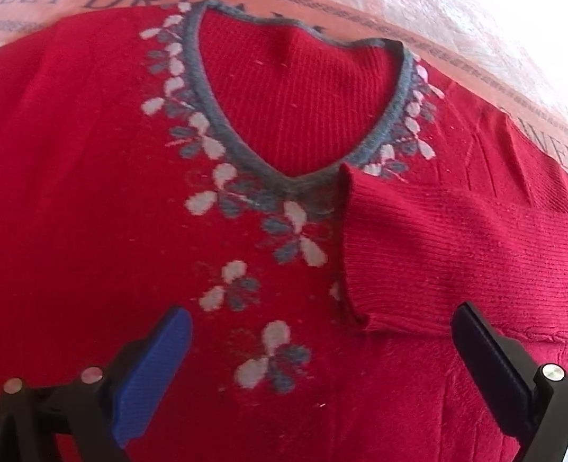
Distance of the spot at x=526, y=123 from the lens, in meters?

Around 0.243 meters.

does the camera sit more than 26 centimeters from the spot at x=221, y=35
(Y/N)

N.

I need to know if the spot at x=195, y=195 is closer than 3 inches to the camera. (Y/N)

N.

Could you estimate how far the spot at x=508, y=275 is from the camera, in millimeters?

153 millimeters or so.

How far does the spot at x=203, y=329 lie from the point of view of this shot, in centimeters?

Looks like 12.3 centimeters.

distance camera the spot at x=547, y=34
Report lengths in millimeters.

Somewhere near 422 millimeters.

